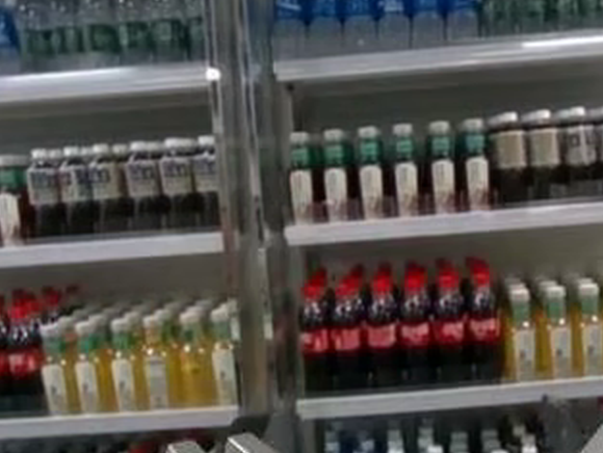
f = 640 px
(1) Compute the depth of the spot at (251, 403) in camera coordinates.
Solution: 1.224 m
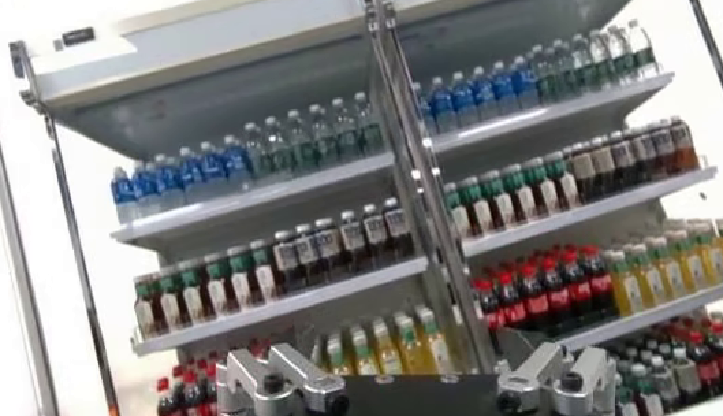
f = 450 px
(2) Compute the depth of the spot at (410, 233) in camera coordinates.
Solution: 1.370 m
